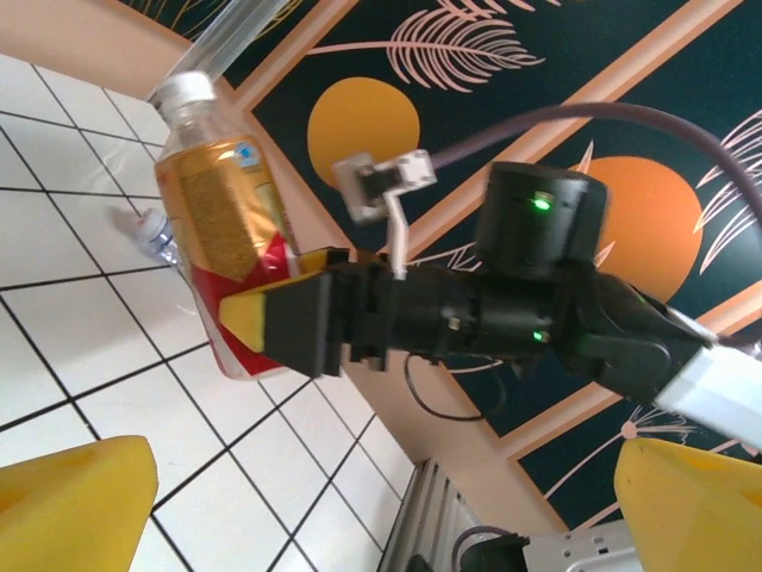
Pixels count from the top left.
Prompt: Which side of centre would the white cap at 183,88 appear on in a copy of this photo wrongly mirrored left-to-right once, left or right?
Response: right

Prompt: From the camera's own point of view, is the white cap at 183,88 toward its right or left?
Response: left

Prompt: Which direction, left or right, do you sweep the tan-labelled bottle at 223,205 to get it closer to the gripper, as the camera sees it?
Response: right

